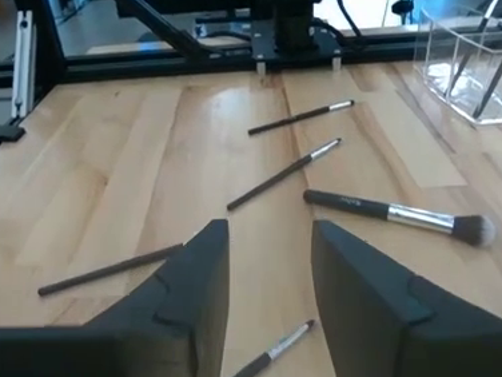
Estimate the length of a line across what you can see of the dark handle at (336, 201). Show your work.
Actual span ~ 6.9 cm
Opposite edges: (303, 194), (388, 212)
Span in the image = sqrt((388 - 303)**2 + (212 - 194)**2) = 87 px
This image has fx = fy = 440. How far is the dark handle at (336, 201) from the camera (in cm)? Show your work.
Distance from the camera = focal length * actual span / span in the image = 440 * 6.9 / 87 = 34.9 cm
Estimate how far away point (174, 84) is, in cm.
61.0
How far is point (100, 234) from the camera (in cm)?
35.0
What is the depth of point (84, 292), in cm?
29.9
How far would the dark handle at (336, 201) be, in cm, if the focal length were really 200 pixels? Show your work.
Distance from the camera = focal length * actual span / span in the image = 200 * 6.9 / 87 = 15.9 cm
